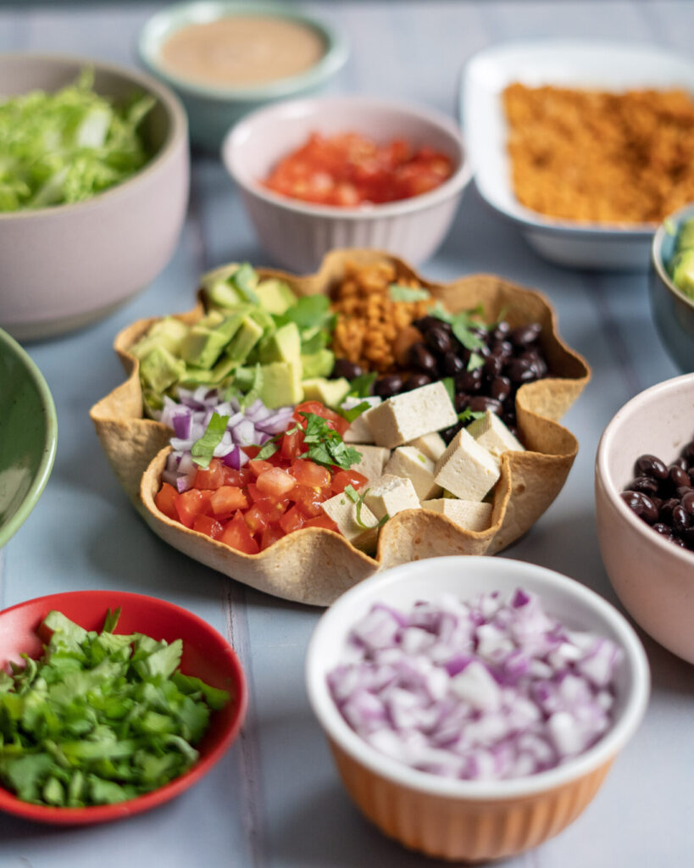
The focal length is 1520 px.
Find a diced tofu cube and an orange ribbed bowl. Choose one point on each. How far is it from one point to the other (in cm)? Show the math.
Diced tofu cube: pixel (412, 414), depth ≈ 53.4 cm
Orange ribbed bowl: pixel (473, 801), depth ≈ 40.5 cm
Difference across the image ≈ 10.5 cm
Depth difference = 53.4 − 40.5 = 12.9 cm
Distance = √(difference across the image² + depth difference²) = √(10.5² + 12.9²) = 16.6 cm
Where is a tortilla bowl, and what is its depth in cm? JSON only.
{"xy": [406, 531], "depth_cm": 50.1}
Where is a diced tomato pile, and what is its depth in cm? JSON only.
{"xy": [261, 492], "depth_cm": 51.3}
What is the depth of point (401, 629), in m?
0.45
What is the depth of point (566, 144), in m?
0.72
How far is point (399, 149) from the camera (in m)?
0.70
